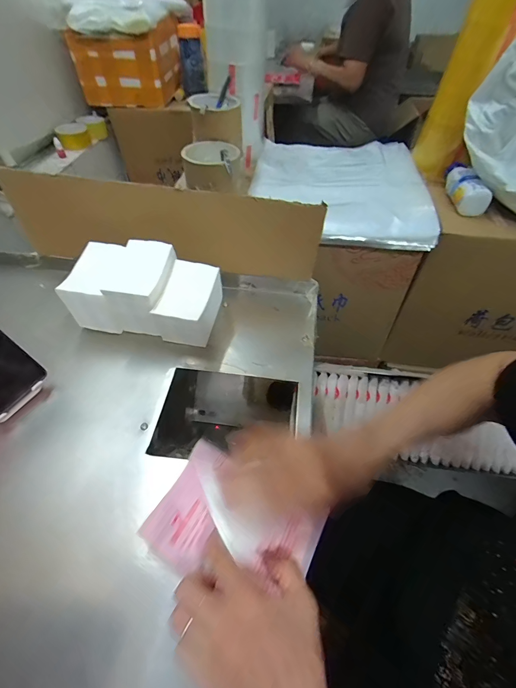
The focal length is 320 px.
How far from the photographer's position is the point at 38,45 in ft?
2.823

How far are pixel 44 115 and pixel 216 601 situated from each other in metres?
1.251

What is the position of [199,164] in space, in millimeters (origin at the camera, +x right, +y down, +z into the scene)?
(-96, -294, 519)

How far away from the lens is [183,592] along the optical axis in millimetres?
269

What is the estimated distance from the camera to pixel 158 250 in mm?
451

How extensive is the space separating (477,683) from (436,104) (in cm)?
78.6

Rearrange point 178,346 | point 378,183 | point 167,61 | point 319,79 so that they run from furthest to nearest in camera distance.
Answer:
point 319,79, point 167,61, point 378,183, point 178,346

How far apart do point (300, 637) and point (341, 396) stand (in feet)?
0.963

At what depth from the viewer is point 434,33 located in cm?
142.5

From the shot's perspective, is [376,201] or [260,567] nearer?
[260,567]

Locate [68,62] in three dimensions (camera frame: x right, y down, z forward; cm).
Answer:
(-55.5, -82.2, 92.9)

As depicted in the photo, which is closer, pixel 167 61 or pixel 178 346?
pixel 178 346

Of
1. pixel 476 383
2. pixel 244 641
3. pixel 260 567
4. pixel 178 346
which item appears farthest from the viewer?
pixel 178 346

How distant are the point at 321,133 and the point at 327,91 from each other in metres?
0.161

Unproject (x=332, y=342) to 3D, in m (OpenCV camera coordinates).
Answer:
(0.187, -0.004, 0.803)

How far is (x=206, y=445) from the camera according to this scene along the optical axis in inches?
14.54

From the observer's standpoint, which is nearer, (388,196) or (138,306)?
(138,306)

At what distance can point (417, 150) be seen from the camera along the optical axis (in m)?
0.688

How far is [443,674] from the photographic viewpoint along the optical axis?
282 millimetres

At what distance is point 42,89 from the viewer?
90.4 cm

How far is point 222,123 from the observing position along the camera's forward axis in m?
0.573

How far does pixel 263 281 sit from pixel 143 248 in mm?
197

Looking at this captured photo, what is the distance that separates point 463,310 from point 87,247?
71.1 cm
